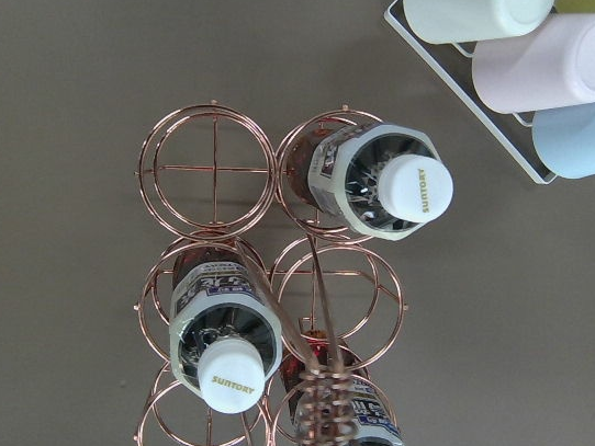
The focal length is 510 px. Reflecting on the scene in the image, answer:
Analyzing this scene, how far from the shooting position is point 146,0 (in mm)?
433

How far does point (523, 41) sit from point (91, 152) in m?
0.35

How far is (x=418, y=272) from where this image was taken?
0.48 meters

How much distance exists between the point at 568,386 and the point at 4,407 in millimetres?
534

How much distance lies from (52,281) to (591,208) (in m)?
0.51

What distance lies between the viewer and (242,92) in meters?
0.45

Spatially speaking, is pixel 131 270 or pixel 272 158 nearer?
pixel 272 158

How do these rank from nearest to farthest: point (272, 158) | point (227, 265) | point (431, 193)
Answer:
1. point (431, 193)
2. point (227, 265)
3. point (272, 158)

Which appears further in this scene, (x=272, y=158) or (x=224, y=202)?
(x=224, y=202)

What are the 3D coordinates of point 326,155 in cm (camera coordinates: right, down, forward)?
(1.8, -4.2, 31.6)

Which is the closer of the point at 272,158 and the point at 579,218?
the point at 272,158

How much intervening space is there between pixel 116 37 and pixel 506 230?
0.40 m

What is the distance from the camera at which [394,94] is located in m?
0.47

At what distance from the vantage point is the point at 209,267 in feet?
1.08

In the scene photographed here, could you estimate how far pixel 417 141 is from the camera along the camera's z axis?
28.7cm

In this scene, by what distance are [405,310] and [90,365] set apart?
29.4 centimetres

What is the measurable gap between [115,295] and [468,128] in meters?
0.36

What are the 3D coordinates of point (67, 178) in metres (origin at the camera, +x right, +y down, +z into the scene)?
(-0.201, -0.039, 0.441)

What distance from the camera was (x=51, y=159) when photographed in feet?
1.44

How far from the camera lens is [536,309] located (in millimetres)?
501

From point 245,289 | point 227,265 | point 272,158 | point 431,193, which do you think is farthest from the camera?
point 272,158

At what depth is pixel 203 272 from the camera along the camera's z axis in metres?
0.32

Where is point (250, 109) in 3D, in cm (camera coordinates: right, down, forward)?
(-4.2, -10.2, 45.3)
